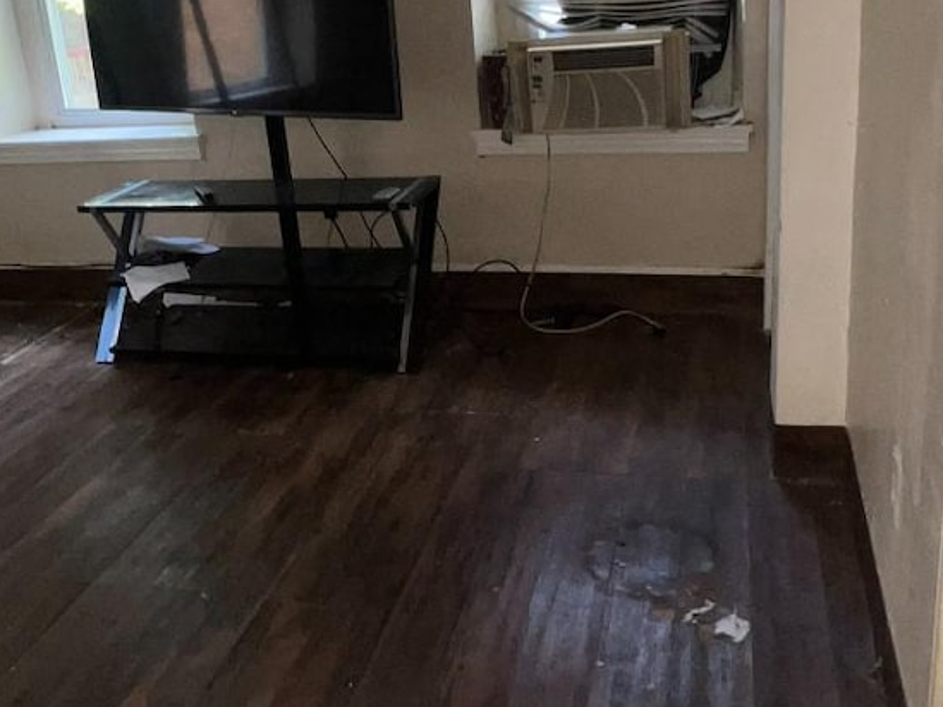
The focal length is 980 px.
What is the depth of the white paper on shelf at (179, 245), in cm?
335.5
